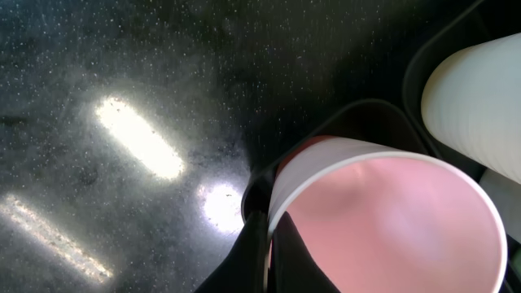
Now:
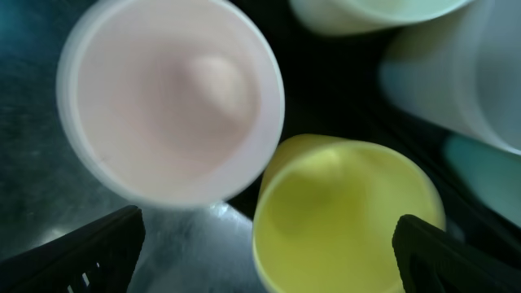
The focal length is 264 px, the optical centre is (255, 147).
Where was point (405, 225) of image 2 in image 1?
on the gripper
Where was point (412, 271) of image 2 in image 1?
on the gripper
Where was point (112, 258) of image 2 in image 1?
on the gripper
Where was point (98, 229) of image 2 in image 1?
on the gripper
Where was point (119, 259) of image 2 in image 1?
on the gripper
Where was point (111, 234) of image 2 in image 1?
on the gripper
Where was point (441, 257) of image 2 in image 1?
on the gripper
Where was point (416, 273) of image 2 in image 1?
on the gripper
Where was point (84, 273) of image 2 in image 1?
on the gripper
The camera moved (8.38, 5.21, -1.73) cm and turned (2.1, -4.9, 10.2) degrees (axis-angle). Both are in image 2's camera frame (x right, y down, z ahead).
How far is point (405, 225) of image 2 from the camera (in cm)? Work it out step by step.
Same point in image 1: it moves with the camera, so can't triangulate
Depth ≈ 9.0 cm
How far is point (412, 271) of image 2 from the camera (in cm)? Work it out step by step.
Same point in image 1: it moves with the camera, so can't triangulate
Depth ≈ 8.6 cm
